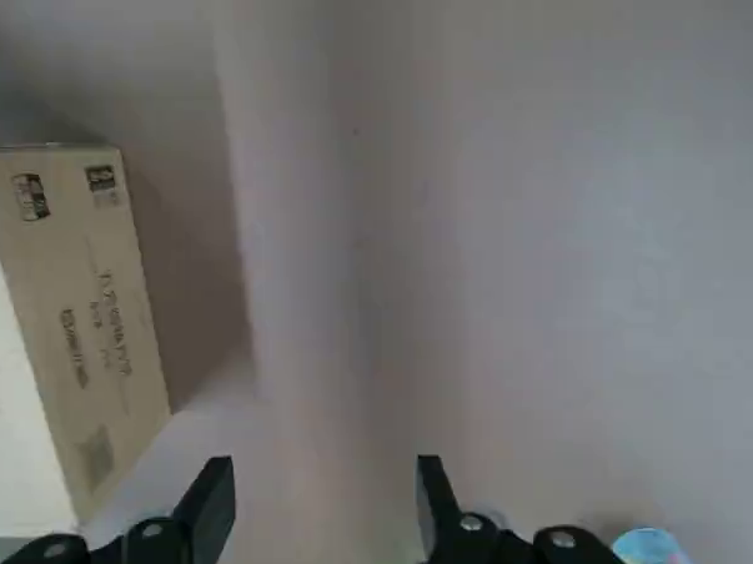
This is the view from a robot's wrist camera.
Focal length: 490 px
Where is the box at (54, 325) left-right relative to the gripper fingers, and how far in cm? Use a full sentence. The side-to-side move that centers the gripper on the box at (54, 325) is 25.6 centimetres left.
After a 10 centimetres push forward along its pointing axis, is the end effector still shy of the box at (54, 325)? Yes or no? yes
